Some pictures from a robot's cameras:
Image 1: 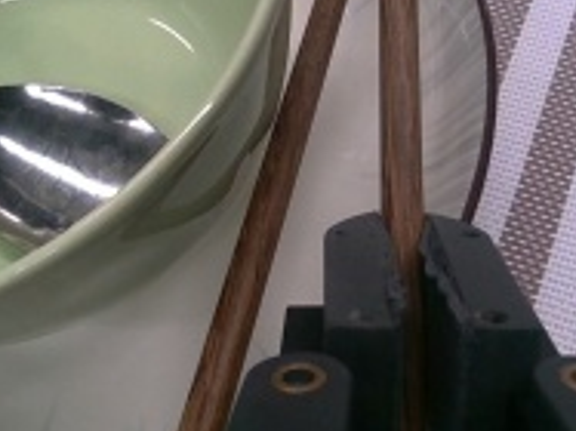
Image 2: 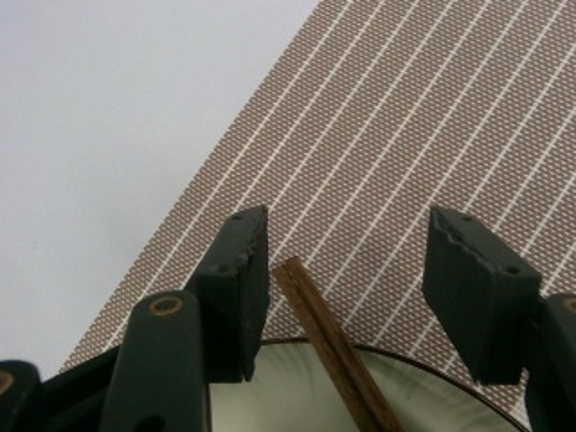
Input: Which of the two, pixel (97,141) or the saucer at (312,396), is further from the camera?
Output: Pixel (97,141).
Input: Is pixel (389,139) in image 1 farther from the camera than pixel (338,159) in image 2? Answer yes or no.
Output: No.
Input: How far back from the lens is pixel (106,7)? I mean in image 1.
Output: 0.169 m.
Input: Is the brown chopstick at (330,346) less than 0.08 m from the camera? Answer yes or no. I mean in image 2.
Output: No.
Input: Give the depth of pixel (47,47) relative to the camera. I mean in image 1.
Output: 0.169 m.
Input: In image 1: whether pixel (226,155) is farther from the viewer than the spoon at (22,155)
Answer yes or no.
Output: No.
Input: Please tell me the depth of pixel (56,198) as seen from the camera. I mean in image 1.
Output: 0.128 m.
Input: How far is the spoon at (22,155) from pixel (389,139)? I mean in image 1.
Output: 0.072 m.
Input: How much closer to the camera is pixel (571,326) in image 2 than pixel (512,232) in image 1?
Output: 0.089 m.
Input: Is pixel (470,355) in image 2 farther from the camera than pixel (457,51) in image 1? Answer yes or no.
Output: No.
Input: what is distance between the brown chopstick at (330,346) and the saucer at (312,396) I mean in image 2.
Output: 0.028 m.
